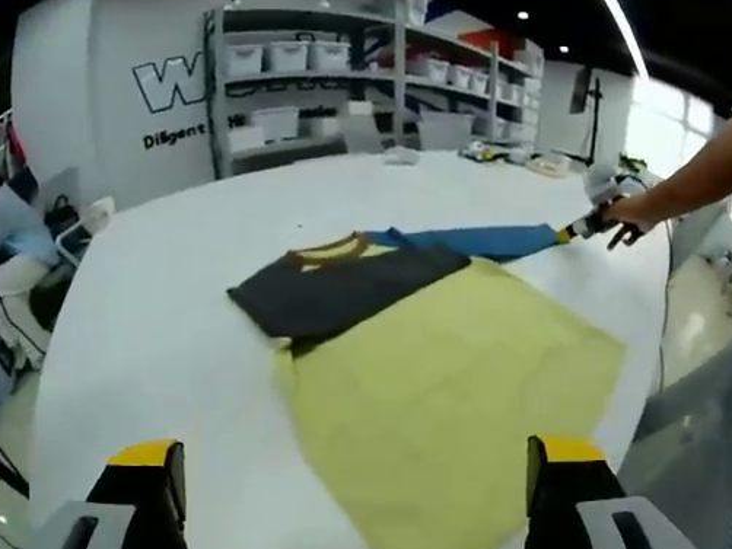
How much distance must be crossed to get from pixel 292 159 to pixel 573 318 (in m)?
2.671

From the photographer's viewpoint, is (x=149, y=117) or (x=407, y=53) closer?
(x=149, y=117)

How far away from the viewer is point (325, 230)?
1.790 ft

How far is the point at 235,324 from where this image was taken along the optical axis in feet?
1.067

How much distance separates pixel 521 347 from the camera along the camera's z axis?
0.298 m

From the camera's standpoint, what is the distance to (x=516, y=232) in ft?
1.859

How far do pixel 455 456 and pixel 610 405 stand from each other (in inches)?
7.21

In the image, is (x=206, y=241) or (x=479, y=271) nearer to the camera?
(x=479, y=271)

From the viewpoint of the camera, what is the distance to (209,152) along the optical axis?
2.211 metres

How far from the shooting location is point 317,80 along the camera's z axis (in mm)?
2494

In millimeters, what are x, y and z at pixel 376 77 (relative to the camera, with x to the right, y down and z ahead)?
(100, -1613, 2163)

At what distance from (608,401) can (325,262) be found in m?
0.398

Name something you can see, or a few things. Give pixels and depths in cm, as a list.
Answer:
- yellow template (452,390): 25.3 cm

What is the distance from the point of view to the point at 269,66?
70.23 inches

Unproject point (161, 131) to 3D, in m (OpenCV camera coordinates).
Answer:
(-1.602, -1.184, 1.880)

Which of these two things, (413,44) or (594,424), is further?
(413,44)

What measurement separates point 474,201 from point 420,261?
1.269 ft

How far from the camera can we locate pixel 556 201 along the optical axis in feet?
2.719
